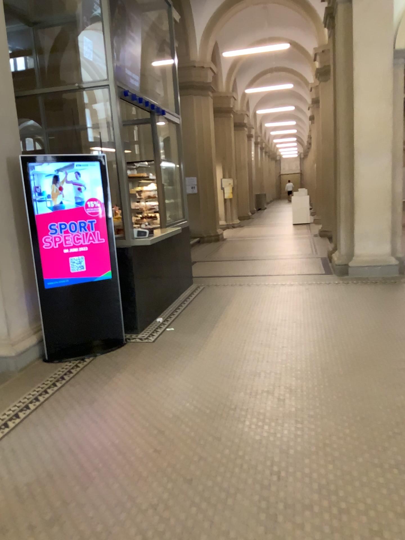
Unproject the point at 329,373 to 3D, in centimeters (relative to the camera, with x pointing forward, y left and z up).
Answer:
(338, -95, -79)

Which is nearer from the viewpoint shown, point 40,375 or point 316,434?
point 316,434

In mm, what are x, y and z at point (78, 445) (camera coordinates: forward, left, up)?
(2637, 740, -1044)

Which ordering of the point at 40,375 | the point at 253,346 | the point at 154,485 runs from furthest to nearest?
1. the point at 253,346
2. the point at 40,375
3. the point at 154,485

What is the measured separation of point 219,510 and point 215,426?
2.40 ft

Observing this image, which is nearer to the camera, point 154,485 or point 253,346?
point 154,485

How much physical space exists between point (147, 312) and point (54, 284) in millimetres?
1167

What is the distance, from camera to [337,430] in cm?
261

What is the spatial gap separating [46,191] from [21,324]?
122 cm

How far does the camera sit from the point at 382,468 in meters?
2.25

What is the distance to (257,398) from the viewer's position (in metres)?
3.07

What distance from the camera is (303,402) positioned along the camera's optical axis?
2959 millimetres

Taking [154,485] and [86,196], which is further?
[86,196]

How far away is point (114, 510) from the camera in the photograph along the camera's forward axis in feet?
6.80

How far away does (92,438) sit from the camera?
2.70m

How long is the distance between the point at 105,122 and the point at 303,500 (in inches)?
143

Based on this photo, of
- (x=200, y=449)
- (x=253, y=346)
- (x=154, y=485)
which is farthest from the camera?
(x=253, y=346)

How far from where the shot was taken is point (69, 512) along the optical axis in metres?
2.08

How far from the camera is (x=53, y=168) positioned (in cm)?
394

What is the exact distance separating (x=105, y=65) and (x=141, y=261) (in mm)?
1933

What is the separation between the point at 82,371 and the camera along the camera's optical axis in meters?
3.75

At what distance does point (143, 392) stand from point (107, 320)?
1306 mm

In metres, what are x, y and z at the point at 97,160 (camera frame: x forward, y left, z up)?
(4.20, 1.00, 1.02)
